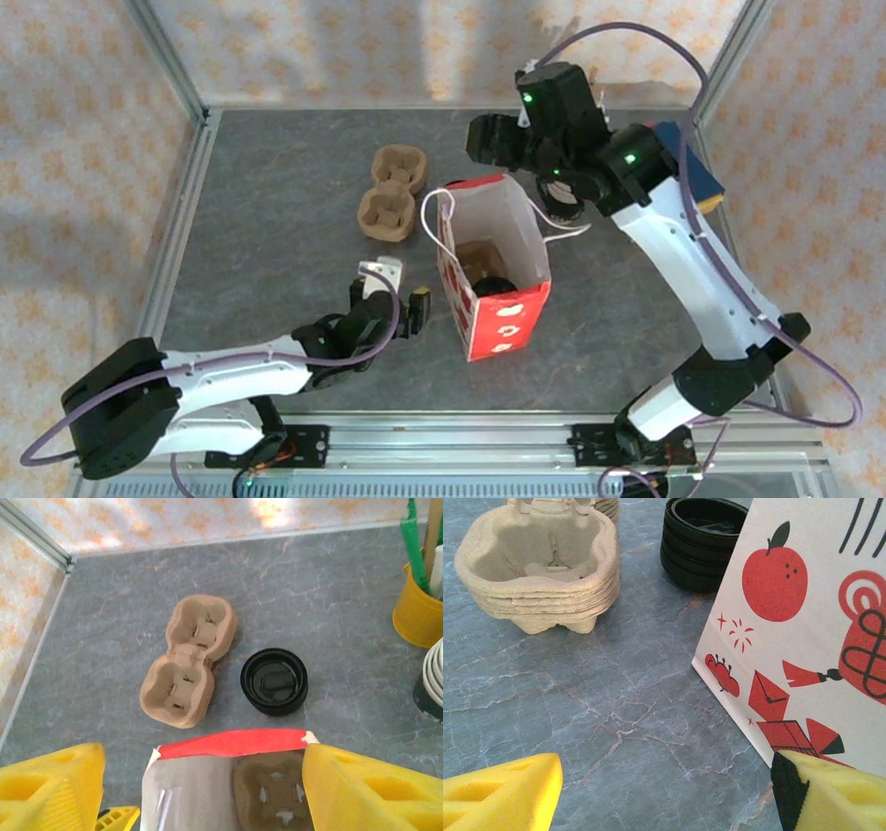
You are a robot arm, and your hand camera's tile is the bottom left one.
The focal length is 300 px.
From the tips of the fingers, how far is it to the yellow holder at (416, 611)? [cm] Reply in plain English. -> The gap between the jaw tips and the yellow holder at (416, 611) is about 38.5 cm.
